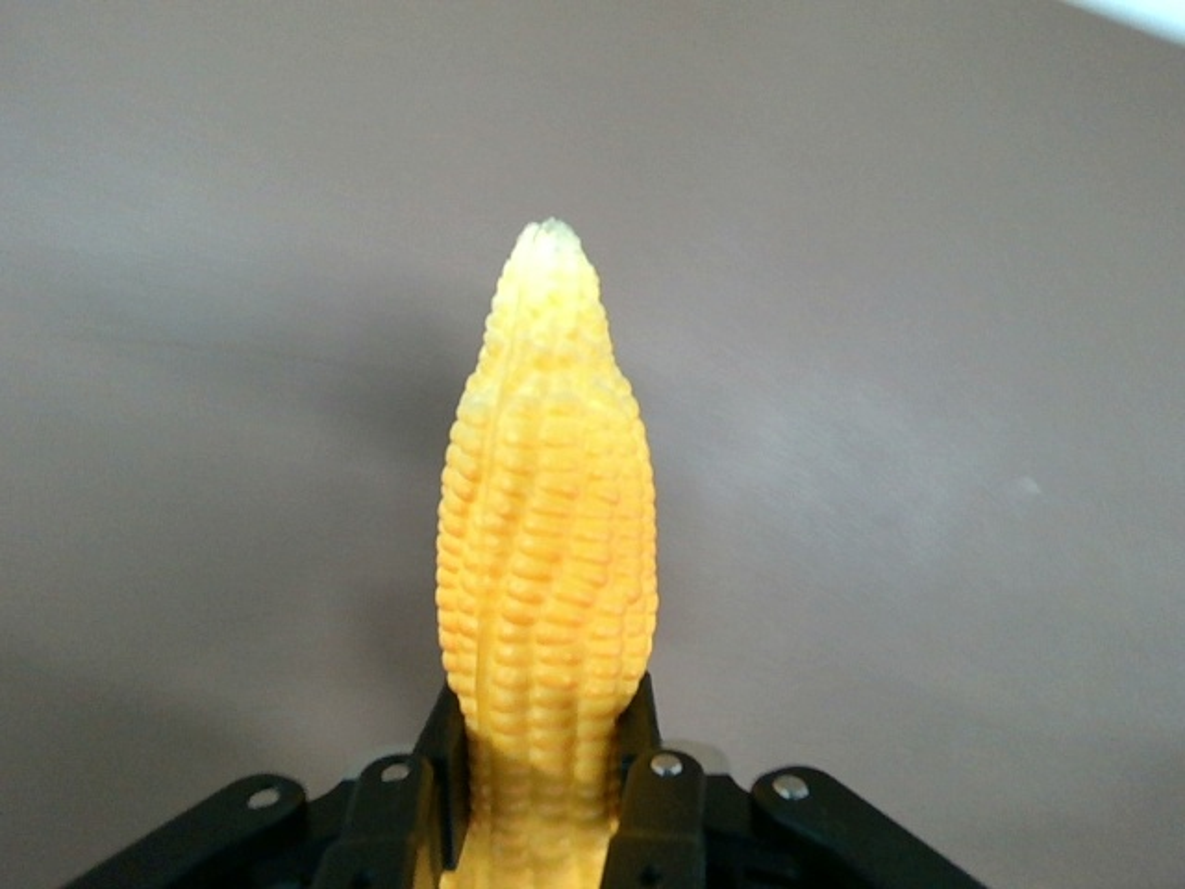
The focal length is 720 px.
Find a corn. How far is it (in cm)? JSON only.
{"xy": [545, 541], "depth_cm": 12.4}
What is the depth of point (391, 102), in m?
0.273
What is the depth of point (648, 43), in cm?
26.8
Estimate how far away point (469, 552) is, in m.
0.131
